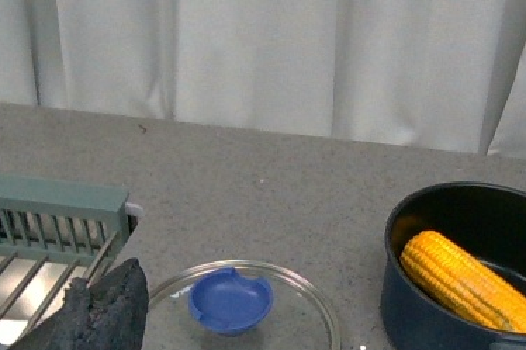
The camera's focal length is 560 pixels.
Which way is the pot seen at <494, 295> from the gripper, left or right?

Right.

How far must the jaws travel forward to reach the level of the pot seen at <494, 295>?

~243 millimeters.

